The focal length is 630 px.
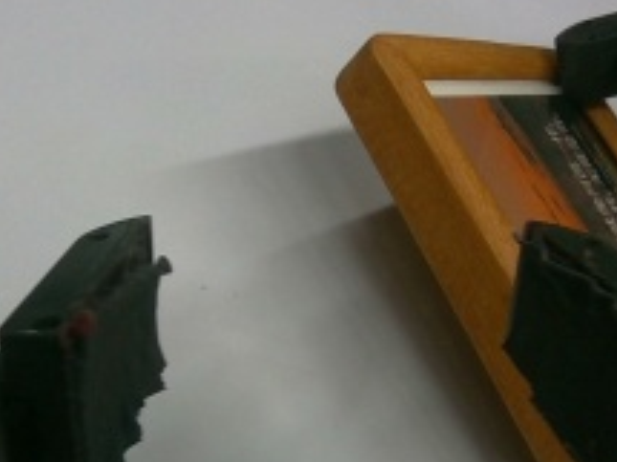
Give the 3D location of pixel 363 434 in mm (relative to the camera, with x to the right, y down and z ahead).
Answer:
(15, 58, 176)

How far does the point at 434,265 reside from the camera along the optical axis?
165 mm

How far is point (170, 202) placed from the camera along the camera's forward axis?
20.6 centimetres

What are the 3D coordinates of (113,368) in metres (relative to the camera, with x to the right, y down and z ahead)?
(-0.025, 0.018, 0.078)

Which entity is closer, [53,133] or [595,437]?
[595,437]

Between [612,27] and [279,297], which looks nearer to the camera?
[279,297]

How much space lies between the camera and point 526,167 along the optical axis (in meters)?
0.195

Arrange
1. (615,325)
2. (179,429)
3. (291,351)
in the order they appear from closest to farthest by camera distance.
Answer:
(615,325) → (179,429) → (291,351)

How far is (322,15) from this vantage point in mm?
310

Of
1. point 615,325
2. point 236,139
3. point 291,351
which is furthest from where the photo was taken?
point 236,139

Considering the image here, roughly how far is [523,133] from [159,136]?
12.5cm

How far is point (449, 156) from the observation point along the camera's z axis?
164 millimetres

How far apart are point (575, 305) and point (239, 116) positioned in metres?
0.181

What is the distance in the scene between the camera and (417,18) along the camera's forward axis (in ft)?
1.108

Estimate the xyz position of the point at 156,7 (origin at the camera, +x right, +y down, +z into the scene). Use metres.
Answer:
(-0.067, -0.098, 0.273)

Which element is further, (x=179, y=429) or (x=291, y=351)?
(x=291, y=351)

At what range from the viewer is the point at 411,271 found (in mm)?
221

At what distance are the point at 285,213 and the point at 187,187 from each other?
35 millimetres

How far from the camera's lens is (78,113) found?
0.717 ft

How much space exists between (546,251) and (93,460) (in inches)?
2.64

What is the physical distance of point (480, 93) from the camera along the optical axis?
20.2 centimetres

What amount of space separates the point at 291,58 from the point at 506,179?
13.1 centimetres

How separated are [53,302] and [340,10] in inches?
10.92
